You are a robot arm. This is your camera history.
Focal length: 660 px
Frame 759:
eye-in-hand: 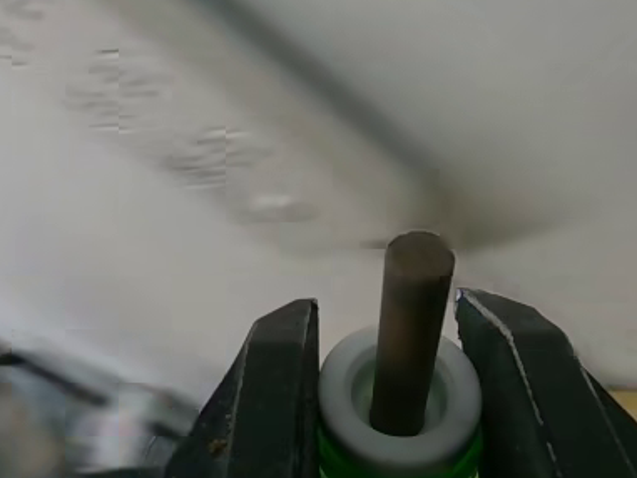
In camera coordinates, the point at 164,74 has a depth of 0.224 m.
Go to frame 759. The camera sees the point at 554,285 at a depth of 0.297 m.
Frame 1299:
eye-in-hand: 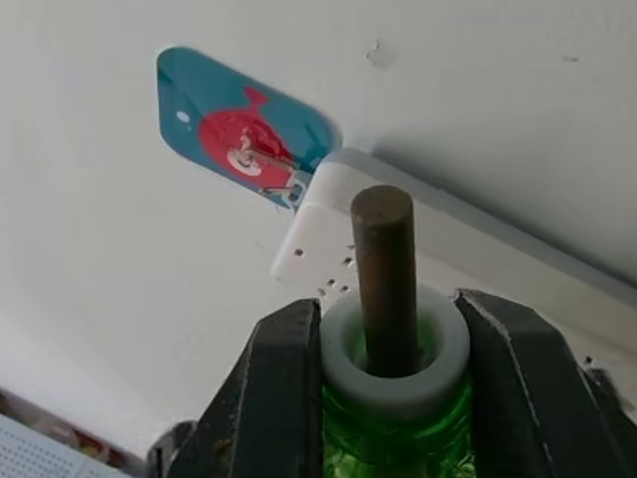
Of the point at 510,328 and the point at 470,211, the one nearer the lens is the point at 510,328.
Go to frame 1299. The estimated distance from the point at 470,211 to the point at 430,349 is 0.148 m.
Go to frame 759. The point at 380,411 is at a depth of 0.082 m.
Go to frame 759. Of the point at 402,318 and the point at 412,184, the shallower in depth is the point at 402,318.
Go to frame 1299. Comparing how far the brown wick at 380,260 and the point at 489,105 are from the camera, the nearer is the brown wick at 380,260.
